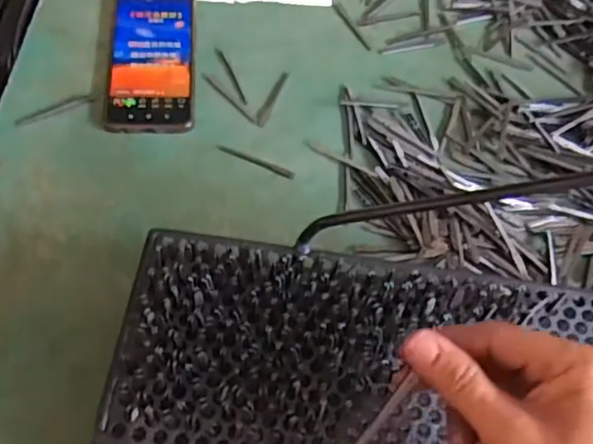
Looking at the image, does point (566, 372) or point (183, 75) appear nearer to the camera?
point (566, 372)

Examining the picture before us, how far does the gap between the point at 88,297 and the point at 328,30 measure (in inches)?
13.56

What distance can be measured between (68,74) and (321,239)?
10.81 inches

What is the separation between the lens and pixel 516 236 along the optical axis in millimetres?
494

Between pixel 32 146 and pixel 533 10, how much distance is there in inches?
19.62

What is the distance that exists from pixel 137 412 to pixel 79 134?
0.265 meters

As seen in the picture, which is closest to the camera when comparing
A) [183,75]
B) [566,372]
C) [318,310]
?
[566,372]

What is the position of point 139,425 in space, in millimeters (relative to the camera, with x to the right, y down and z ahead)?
(-87, 112, 337)

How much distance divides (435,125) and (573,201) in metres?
0.130

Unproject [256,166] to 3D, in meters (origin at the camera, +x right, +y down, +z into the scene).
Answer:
(-0.034, -0.047, 0.518)

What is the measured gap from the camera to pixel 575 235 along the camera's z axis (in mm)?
507

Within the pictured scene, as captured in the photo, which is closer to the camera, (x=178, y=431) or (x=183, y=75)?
(x=178, y=431)

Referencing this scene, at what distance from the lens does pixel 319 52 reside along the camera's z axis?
0.587 meters

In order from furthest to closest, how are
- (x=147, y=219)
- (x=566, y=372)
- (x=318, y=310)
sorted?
(x=147, y=219), (x=318, y=310), (x=566, y=372)

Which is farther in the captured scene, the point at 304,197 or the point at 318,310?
the point at 304,197

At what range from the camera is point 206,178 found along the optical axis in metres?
0.505

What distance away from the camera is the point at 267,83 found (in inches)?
22.12

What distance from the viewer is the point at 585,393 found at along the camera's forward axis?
26.0cm

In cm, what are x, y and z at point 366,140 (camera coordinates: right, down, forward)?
(6.0, -7.0, 53.4)

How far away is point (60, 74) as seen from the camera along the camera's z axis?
1.786 ft

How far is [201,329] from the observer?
359 mm

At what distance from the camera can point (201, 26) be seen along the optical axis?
1.922ft

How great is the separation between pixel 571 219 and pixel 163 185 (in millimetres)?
332
